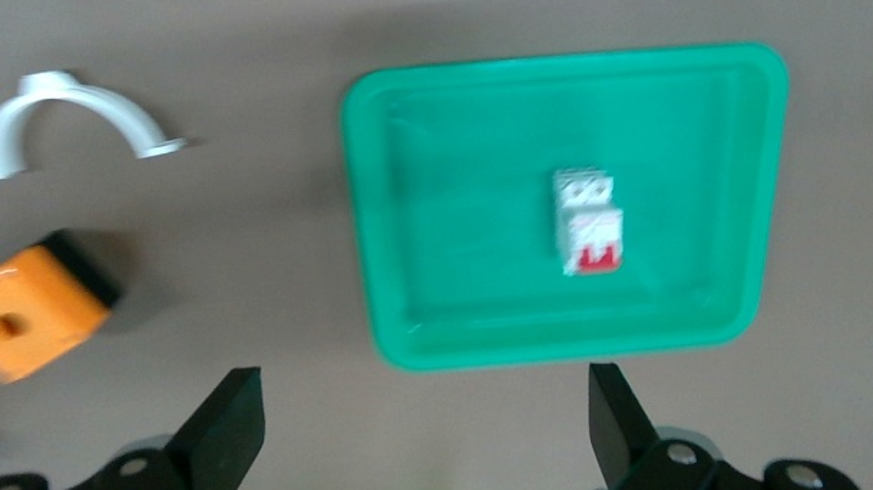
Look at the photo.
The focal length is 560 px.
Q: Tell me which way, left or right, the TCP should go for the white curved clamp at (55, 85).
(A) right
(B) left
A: B
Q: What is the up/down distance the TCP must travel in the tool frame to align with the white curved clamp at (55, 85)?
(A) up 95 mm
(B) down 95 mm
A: A
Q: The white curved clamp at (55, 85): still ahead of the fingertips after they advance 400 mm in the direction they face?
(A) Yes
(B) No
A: B
